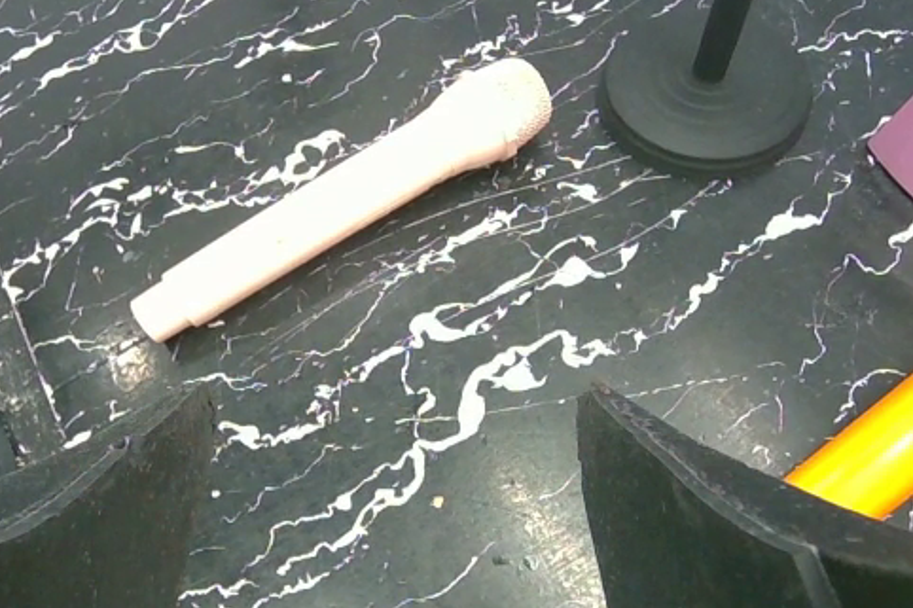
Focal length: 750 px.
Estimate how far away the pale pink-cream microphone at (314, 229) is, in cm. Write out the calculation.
Actual size ≈ 23.1 cm
Opposite edges: (151, 338), (541, 79)
Size in the image = √((541 - 151)² + (338 - 79)²) = 468 px
Depth = focal length × actual size / size in the image = 750 × 23.1 / 468 = 37.0 cm
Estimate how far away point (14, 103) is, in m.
0.47
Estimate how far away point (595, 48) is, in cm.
43.0
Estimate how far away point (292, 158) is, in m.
0.42
